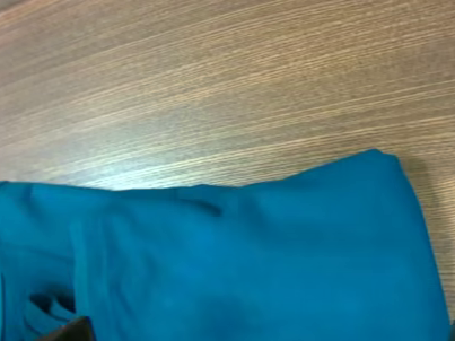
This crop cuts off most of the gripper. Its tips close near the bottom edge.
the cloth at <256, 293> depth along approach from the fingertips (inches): 6.1
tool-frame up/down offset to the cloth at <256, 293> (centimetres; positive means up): -11.0
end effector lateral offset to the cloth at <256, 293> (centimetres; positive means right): -1.9
